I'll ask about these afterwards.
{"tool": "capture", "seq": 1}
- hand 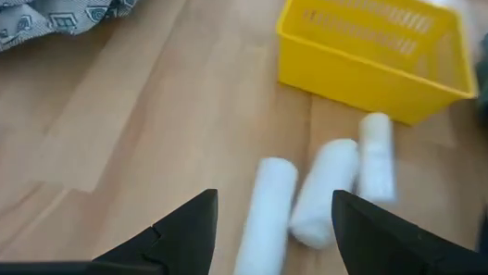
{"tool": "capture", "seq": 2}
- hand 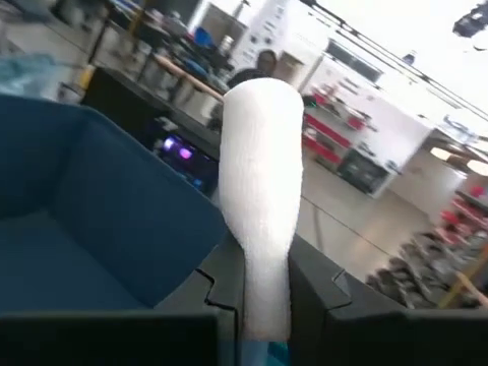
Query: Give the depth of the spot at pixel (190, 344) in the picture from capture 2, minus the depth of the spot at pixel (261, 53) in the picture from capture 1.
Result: -249 millimeters
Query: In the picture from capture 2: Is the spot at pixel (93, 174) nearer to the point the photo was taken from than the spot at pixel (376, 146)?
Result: yep
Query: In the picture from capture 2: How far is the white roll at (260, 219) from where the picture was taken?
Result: 91 millimeters
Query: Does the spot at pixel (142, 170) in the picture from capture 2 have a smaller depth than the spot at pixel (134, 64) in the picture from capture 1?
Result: nope
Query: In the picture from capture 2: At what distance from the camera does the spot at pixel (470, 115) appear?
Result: 4367 millimeters
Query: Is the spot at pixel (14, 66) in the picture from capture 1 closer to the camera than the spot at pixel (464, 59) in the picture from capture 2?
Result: yep
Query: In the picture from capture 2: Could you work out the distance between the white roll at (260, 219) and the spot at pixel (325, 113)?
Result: 4898 millimeters
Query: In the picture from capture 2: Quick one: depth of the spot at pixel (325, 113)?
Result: 4745 millimeters
